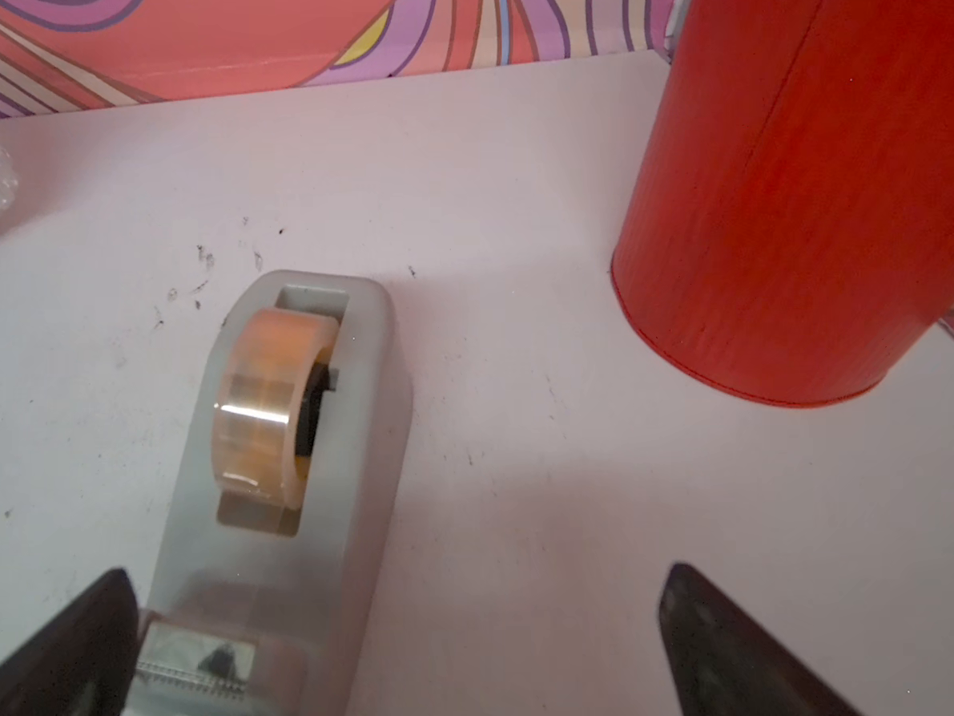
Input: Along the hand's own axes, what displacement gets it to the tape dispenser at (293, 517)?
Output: 3.1 centimeters to the left / 2.4 centimeters down / 3.8 centimeters forward
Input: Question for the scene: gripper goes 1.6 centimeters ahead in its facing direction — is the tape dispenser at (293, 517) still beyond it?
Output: yep
